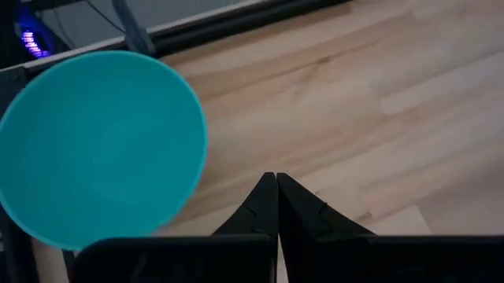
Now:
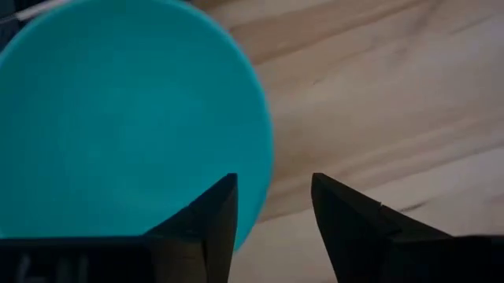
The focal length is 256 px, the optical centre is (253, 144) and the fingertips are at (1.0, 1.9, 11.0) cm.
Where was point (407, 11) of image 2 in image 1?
[299, 70]
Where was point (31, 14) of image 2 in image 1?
[40, 68]
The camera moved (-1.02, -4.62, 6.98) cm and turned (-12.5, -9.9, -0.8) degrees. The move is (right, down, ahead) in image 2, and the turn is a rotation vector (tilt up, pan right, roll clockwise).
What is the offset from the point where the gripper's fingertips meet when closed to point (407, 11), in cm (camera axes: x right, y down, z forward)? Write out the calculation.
Same point in image 1: (299, 70)
Lens distortion: small
With the camera's turn undone = (299, 70) rotated by (12.5, 9.9, 0.8) degrees = (355, -1)
Parallax in x = 355 - 407 = -52 px
Pixels from centre = 355 - 253 = 102 px
Depth = (focal length * move right - pixels from centre * move ahead) / parallax = (256 * (-1.02) - 102 * 6.98) / (-52) = (-261.12 - 711.96) / (-52) = -973.08 / (-52) = 18.7 cm
Right of the camera: about 11.4 cm
Down from the camera: about -9.9 cm
From the fingertips = (right, down, depth) - fingertips = (11.4, -9.9, 18.7) - (1.0, 1.9, 11.0) = (10.4, -11.8, 7.7) cm
Would closing now pinch that exact spot? no
